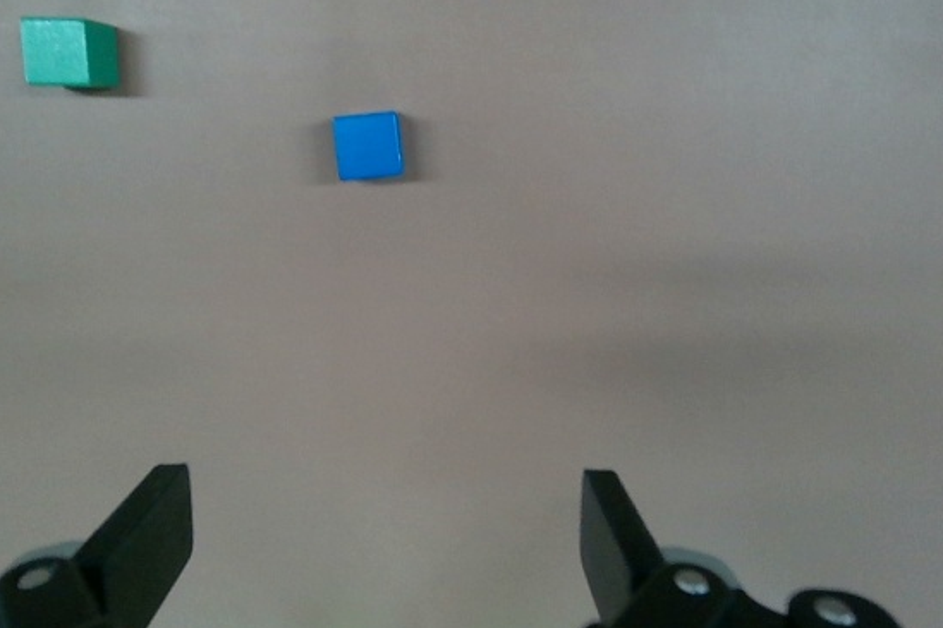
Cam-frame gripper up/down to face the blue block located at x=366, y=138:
Up
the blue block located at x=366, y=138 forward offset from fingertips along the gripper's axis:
36.4 cm
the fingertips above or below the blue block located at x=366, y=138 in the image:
Below
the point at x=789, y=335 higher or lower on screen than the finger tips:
Higher
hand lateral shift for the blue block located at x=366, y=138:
Left by 4.0 cm
